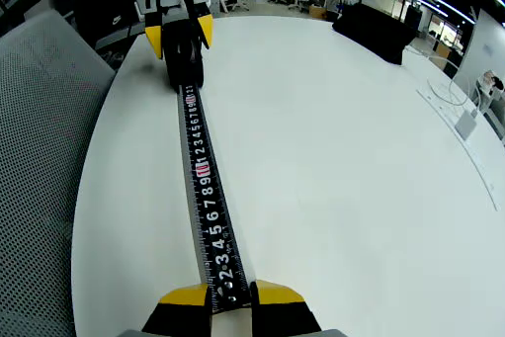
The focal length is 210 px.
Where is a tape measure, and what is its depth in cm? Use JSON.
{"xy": [213, 234], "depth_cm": 13.7}
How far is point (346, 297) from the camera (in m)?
0.112
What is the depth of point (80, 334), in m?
0.101
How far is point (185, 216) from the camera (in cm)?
15.3
